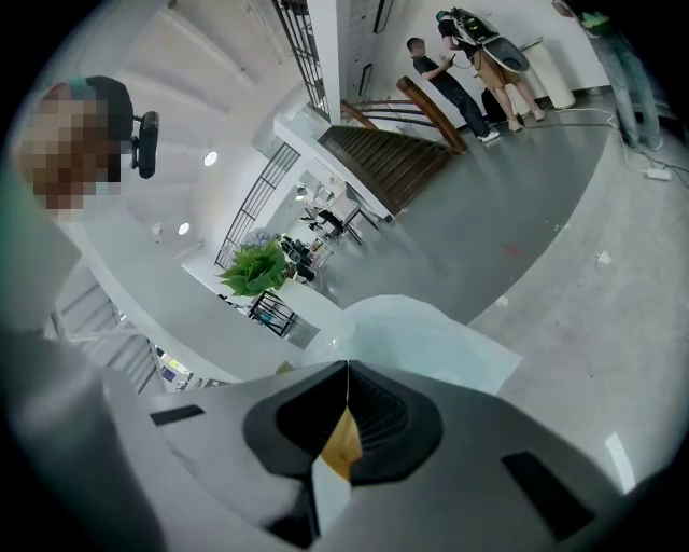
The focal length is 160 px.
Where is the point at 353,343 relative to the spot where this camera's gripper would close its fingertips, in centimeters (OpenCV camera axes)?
(2.3, 10.2, 27.2)

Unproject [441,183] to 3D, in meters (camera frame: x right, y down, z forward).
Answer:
(1.123, -1.126, 1.609)

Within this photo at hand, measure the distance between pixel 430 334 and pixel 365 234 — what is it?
2.590 metres

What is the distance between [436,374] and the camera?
0.628ft

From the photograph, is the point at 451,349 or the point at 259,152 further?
the point at 259,152

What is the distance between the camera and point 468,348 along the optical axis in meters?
0.181

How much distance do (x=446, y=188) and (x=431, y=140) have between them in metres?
1.340

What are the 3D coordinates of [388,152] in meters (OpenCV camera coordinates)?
(0.735, -2.258, 2.439)

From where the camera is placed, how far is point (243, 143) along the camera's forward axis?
158.43 inches

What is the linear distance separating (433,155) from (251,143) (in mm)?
5703

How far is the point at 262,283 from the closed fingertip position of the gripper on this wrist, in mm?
251

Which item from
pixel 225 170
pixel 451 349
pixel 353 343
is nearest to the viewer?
pixel 451 349

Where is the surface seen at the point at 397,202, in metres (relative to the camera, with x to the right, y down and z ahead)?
(0.703, -1.064, 2.080)

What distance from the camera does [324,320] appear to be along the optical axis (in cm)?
36.7

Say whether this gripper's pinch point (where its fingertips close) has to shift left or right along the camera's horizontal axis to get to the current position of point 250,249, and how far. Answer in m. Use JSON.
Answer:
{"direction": "left", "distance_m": 0.191}

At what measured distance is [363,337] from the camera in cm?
36.7

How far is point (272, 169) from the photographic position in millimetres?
4649

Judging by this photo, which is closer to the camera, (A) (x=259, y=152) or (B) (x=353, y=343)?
(B) (x=353, y=343)

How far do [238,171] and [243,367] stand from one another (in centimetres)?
658.0

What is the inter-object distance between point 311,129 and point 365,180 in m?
4.600

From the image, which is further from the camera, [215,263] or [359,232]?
[215,263]

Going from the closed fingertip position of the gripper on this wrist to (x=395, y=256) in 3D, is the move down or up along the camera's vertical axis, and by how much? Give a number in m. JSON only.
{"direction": "up", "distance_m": 0.273}

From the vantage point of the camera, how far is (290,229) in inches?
222.38

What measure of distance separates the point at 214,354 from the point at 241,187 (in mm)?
6379

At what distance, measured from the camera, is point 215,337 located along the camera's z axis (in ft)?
1.515

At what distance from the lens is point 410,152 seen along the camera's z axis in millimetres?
2149

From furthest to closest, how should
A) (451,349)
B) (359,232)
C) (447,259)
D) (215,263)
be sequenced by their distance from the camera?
(215,263) → (359,232) → (447,259) → (451,349)
